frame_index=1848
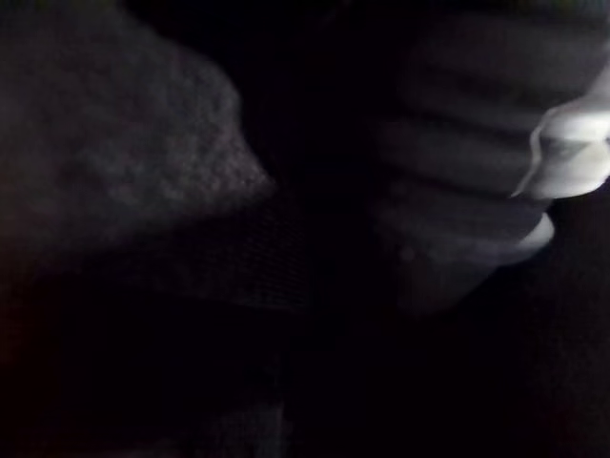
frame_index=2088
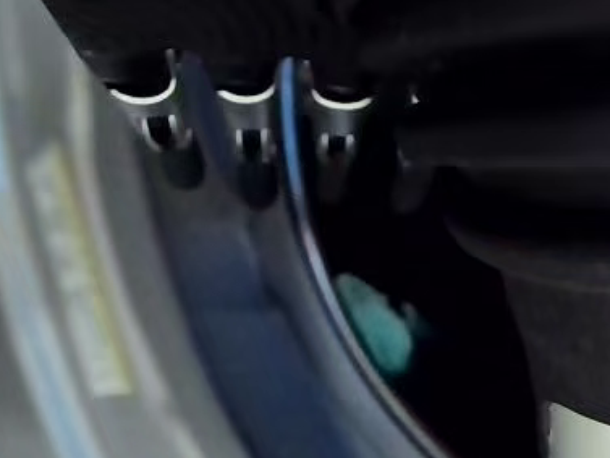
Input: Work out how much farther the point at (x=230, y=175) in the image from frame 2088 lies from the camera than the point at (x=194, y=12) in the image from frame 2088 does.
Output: 76 millimetres.
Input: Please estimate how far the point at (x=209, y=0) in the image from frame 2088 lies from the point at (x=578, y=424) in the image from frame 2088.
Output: 91 millimetres.
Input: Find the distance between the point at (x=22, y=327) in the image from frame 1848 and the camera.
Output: 76 millimetres.
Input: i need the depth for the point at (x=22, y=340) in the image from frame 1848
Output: 76 millimetres.
